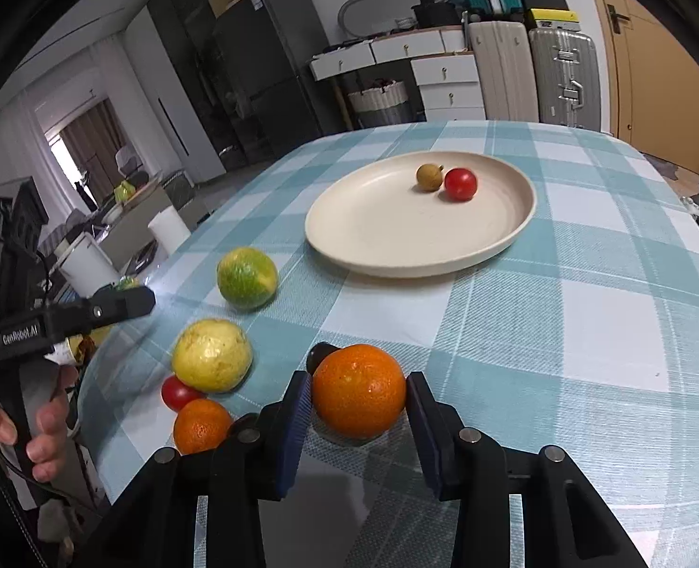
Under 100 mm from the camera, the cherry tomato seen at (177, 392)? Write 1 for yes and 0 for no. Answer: 0
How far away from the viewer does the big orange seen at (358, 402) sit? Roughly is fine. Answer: 104 mm
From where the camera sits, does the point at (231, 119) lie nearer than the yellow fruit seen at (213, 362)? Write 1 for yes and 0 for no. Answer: 0
